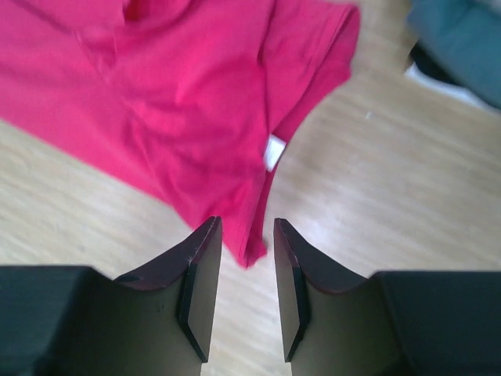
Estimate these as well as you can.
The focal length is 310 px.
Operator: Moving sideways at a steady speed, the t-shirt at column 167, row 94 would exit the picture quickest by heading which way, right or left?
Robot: Left.
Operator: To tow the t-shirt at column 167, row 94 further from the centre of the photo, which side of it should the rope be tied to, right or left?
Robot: Left.
